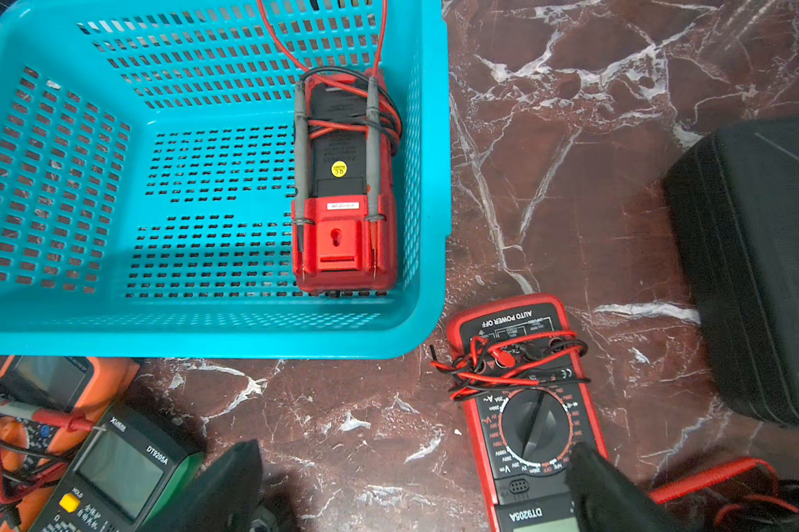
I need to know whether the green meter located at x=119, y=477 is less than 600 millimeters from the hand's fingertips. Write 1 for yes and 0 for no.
1
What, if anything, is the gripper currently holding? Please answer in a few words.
Nothing appears to be held.
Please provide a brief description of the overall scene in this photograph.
Several multimeters with red and black test leads are arranged on and around a reddish-brown surface with pale veins. One red meter lies face down inside a blue perforated basket, while another red meter lies face up outside it, and an orange meter and a black-and-green meter are at the lower left. A black case is partly visible at the right.
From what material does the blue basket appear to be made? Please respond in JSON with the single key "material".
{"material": "plastic"}
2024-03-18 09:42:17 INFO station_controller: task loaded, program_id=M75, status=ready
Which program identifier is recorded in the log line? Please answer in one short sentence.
The recorded program identifier is M75.
